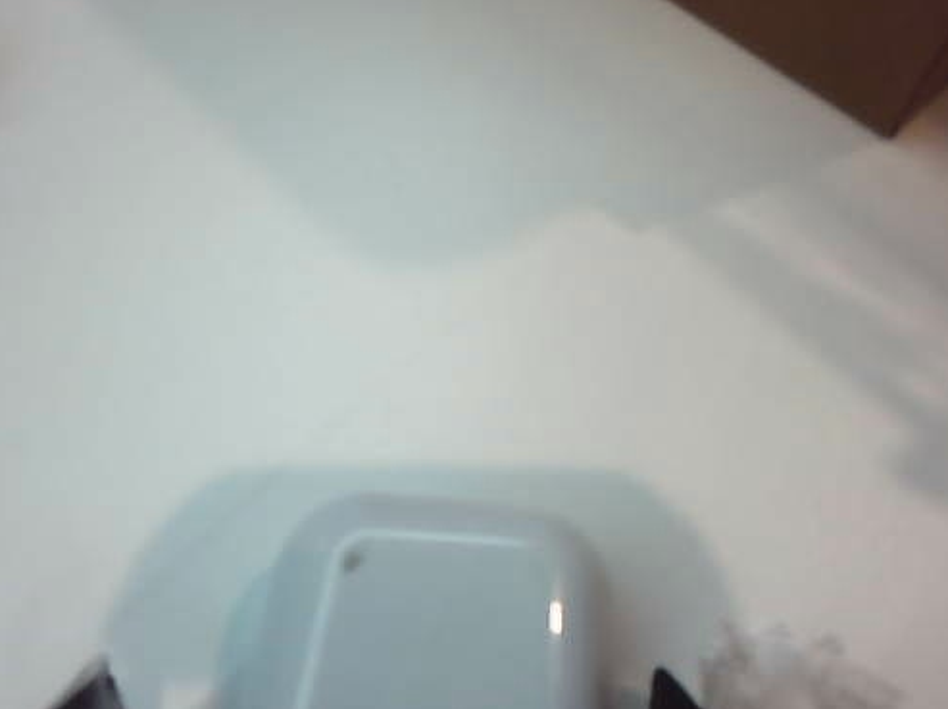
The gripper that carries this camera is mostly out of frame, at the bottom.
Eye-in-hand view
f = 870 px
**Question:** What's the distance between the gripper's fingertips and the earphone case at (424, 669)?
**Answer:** 0.6 cm

